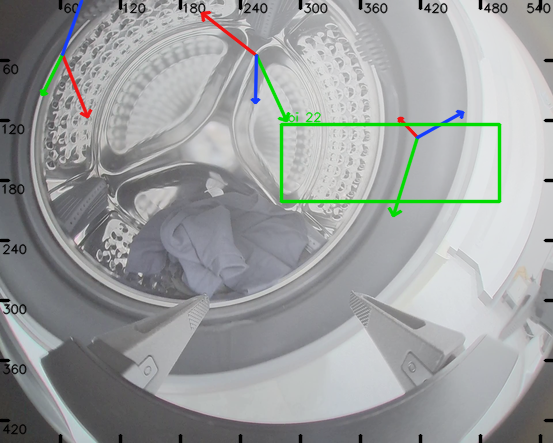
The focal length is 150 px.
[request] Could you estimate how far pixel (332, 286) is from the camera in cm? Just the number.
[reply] 14.4
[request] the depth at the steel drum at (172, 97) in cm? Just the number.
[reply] 17.4
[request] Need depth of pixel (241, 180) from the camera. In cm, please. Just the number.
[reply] 29.9
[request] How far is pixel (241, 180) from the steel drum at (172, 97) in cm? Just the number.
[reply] 20.3
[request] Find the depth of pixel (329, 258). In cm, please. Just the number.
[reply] 16.4
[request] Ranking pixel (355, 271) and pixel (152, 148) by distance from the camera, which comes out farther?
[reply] pixel (152, 148)
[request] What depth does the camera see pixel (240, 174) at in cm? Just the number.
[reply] 29.2
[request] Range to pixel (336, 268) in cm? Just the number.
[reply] 15.1
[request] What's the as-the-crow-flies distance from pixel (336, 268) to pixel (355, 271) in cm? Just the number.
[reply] 2.2
